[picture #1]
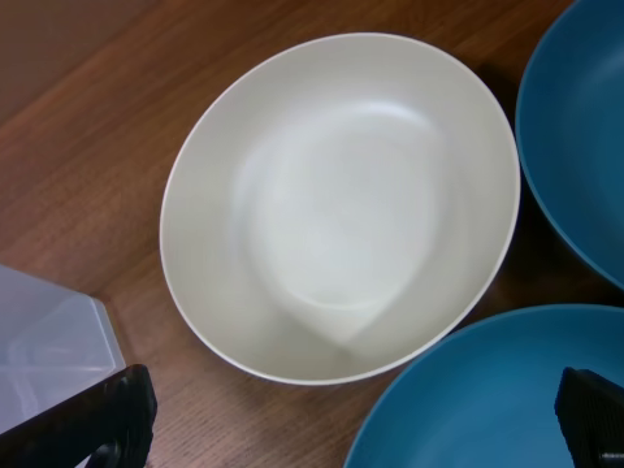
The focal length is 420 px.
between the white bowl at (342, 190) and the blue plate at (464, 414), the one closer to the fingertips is the blue plate.
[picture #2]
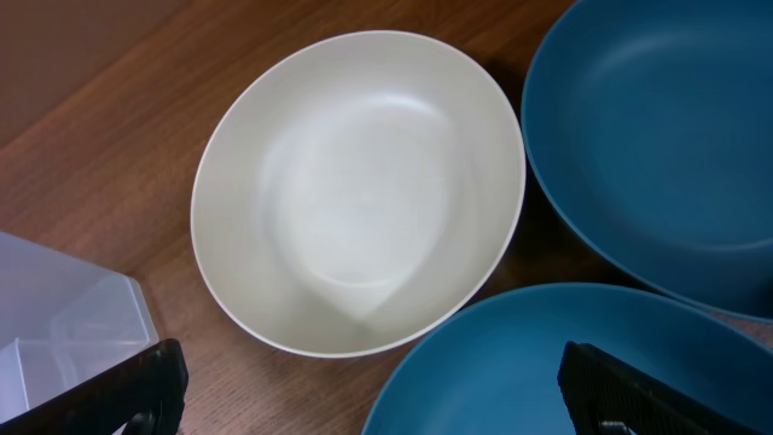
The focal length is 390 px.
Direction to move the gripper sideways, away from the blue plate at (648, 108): left.
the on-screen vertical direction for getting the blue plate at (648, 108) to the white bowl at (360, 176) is down
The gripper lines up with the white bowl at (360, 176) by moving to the left.
